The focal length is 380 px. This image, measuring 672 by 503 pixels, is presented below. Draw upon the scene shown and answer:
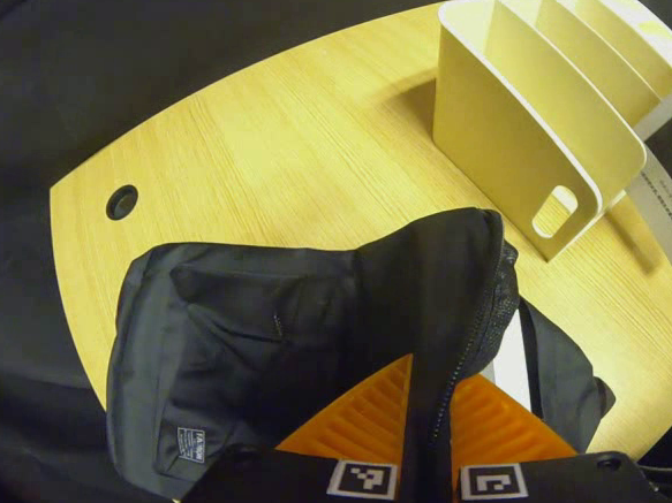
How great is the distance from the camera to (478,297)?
132 mm

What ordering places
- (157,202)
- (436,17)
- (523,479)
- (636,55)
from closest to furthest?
(523,479), (636,55), (157,202), (436,17)

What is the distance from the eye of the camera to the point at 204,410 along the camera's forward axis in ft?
0.986

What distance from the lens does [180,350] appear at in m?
0.322

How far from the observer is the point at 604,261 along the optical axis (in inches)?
12.15

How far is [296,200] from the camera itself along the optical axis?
400 mm

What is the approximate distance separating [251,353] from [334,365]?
77 mm

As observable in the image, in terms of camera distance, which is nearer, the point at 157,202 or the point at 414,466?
the point at 414,466

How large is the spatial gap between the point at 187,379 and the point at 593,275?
416 millimetres

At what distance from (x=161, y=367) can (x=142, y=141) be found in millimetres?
377

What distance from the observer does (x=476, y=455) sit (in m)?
0.079

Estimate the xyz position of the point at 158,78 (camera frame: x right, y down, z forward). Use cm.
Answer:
(-27.7, -26.7, 43.9)

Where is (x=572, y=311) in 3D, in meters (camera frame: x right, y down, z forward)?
(0.223, 0.072, 0.299)

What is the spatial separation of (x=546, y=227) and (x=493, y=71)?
0.597 feet

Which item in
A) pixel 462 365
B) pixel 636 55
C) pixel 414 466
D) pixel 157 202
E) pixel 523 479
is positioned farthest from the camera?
pixel 157 202

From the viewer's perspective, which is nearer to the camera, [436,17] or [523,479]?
[523,479]

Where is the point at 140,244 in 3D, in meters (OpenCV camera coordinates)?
(-0.248, -0.004, 0.417)

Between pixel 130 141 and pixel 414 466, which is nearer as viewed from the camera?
pixel 414 466

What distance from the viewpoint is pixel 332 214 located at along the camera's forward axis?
15.16 inches

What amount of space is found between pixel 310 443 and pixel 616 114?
331mm

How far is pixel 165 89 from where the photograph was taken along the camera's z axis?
46.6 centimetres

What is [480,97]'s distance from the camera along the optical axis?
10.49 inches

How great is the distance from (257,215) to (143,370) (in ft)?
0.730
